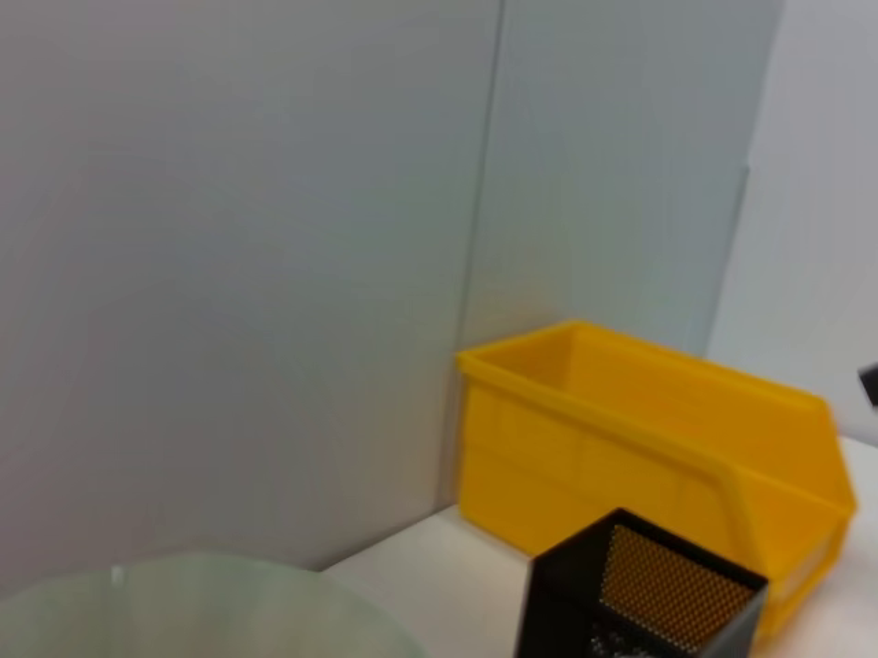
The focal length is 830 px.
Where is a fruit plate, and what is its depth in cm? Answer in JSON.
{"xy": [207, 603], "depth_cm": 39.5}
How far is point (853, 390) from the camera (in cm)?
78.7
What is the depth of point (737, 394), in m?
0.544
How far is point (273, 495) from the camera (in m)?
0.454
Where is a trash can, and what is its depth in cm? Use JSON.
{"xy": [659, 439], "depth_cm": 44.3}
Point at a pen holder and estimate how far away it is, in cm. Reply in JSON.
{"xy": [645, 596], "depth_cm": 38.0}
